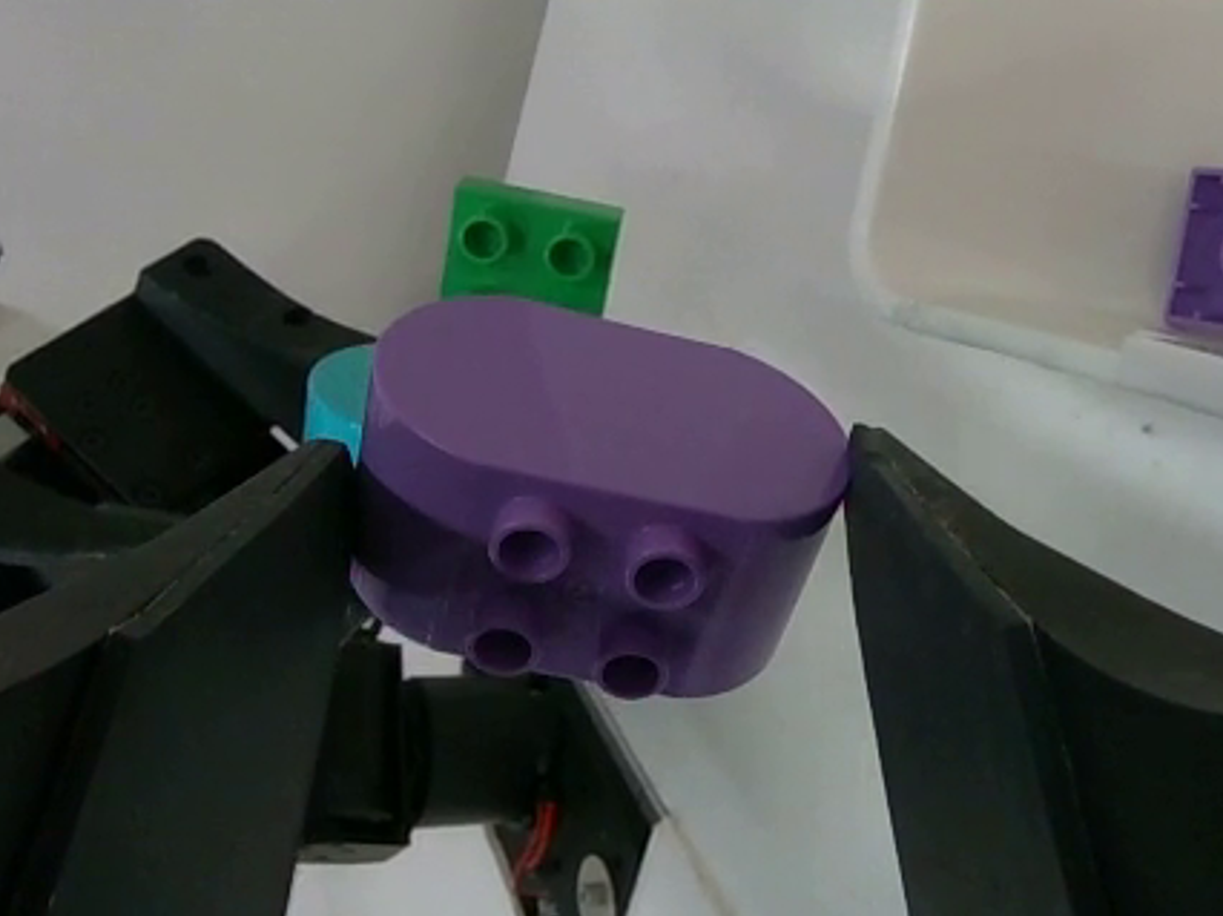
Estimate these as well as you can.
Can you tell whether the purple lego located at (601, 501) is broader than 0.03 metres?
Yes.
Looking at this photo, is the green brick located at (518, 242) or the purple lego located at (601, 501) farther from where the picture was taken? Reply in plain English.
Of the green brick located at (518, 242) and the purple lego located at (601, 501), the more distant from the viewpoint is the green brick.
